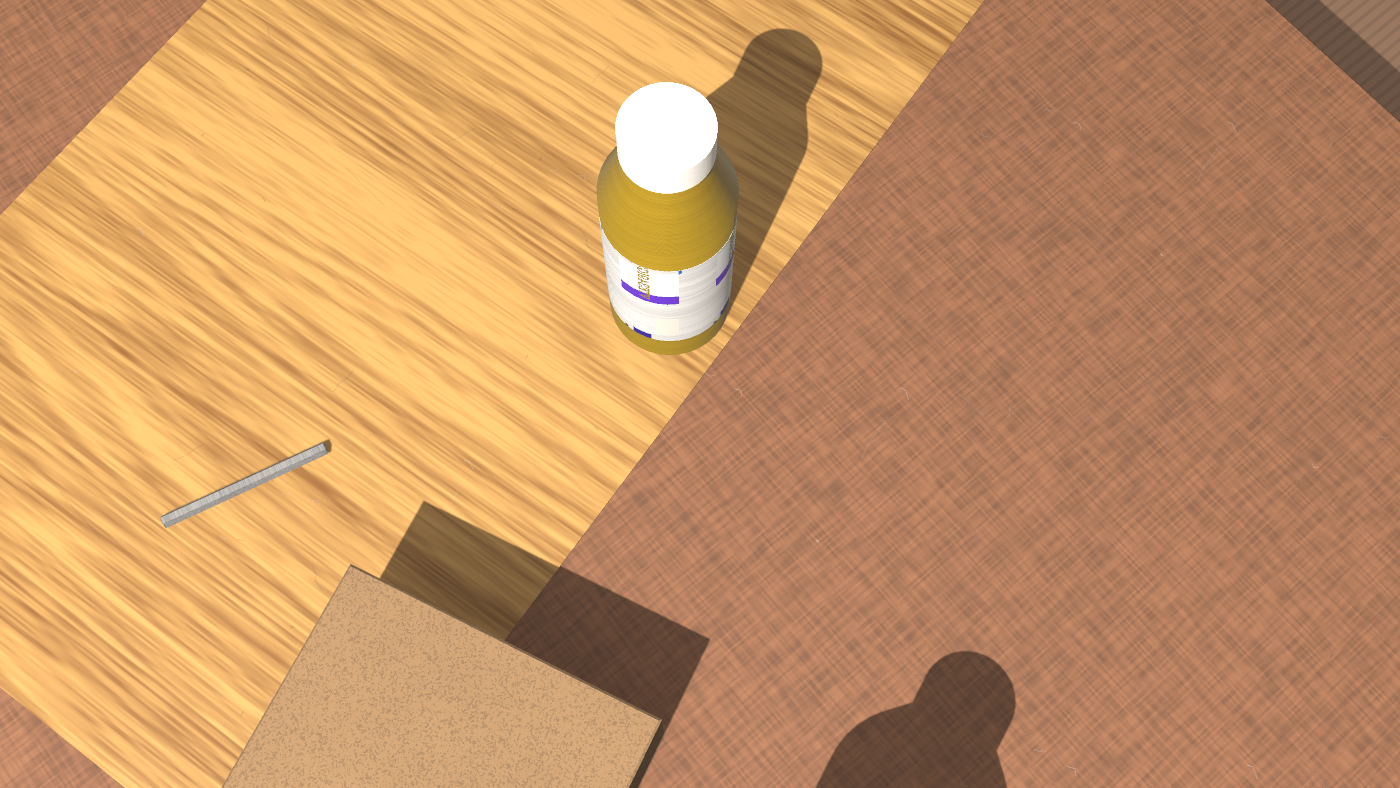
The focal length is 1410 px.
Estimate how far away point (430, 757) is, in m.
0.433
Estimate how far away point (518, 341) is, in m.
0.530
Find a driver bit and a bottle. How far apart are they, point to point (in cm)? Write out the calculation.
Driver bit: at (244, 485), depth ≈ 50.6 cm
Bottle: at (668, 220), depth ≈ 43.1 cm
Gap across the image ≈ 17.6 cm
Depth gap = 50.6 − 43.1 = 7.5 cm
Straight-line distance = √(gap across the image² + depth gap²) = √(17.6² + 7.5²) = 19.1 cm
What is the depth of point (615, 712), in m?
0.438
